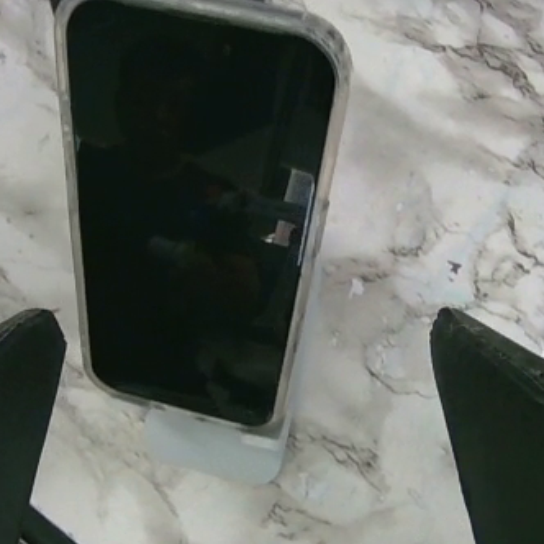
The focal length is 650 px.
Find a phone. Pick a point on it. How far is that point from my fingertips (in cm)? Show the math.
Where the fingertips would meet: pixel (241, 328), depth ≈ 14.9 cm
Phone: pixel (205, 99), depth ≈ 16.2 cm
Forward = object depth - fingertip depth = 16.2 - 14.9 = 1.3 cm
Right of the fingertips ≈ -1.0 cm
Down from the fingertips ≈ -5.6 cm
Distance = √(forward² + right² + down²) = √(1.3² + (-1.0)² + (-5.6)²) = 5.8 cm
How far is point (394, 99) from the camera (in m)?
0.32
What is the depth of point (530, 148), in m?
0.31
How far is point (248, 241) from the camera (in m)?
0.18
